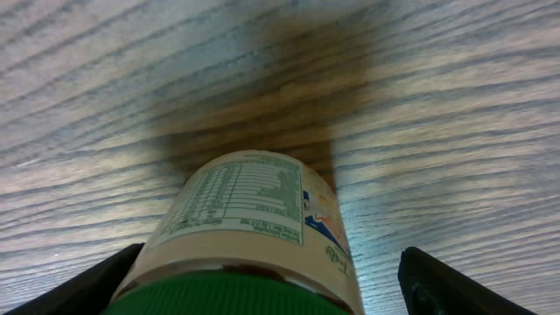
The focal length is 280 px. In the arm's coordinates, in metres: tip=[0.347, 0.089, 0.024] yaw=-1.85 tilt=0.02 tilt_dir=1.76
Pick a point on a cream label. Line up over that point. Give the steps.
Cream label: at (250, 206)
Where the gripper would land: (278, 208)
Offset right in the image ≈ -0.007 m
Offset up in the image ≈ 0.027 m
Image right, in the arm's axes = (cos(yaw), sin(yaw)) = (cos(-1.85), sin(-1.85)) = (-0.276, -0.961)
Image up, in the arm's axes = (-sin(yaw), cos(yaw)) = (0.961, -0.276)
Move = offset right × image right + offset up × image up = -0.007 × (-0.276, -0.961) + 0.027 × (0.961, -0.276) = (0.028, -0.001) m
Target = tip + move = (0.347, 0.089) + (0.028, -0.001) = (0.375, 0.088) m
Distance to move = √(0.028² + (-0.001)²) = 0.028 m
Already lined up (within 0.02 m)? 0.028 ≥ 0.02, so no
